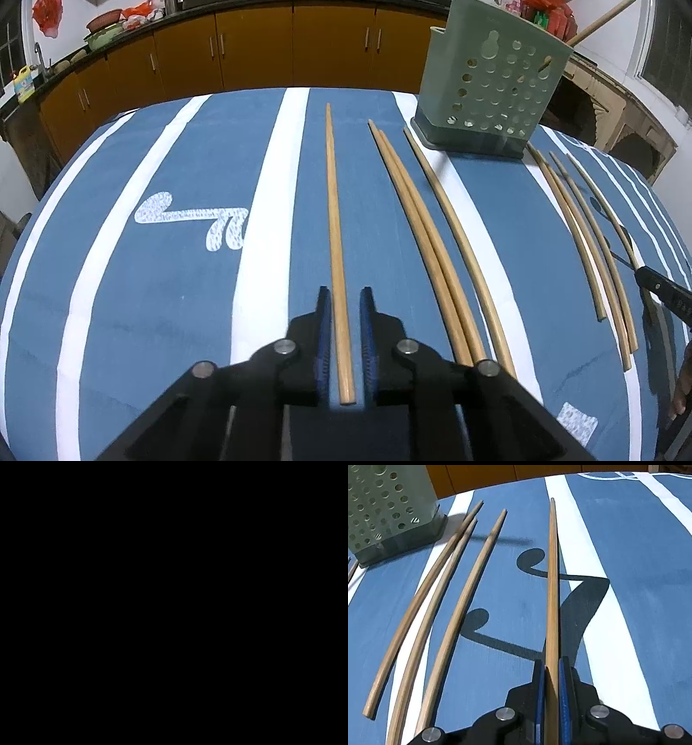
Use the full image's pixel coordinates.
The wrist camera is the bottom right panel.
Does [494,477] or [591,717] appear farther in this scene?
[494,477]

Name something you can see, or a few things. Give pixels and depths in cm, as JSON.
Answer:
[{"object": "slim wooden chopstick", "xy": [551, 626], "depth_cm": 14.2}]

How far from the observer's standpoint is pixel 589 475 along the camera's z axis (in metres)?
0.294

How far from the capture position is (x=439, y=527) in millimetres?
255

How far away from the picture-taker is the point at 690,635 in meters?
0.120

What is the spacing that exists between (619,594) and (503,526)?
14.2 centimetres

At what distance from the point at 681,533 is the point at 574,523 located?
4.19 inches

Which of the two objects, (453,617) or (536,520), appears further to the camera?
(536,520)

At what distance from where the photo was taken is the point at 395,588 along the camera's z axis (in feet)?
0.704

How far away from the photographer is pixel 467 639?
0.156 metres

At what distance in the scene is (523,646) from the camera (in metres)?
0.144

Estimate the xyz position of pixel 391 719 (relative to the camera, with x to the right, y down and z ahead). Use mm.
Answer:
(-85, 72, 126)

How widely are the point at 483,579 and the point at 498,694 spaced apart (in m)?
0.096

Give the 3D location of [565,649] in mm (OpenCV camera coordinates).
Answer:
(26, 26, 136)

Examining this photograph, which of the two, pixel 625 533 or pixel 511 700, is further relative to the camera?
pixel 625 533

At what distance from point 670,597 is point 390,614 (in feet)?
0.738

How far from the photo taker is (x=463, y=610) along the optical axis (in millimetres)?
173

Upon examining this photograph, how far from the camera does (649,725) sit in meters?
0.096
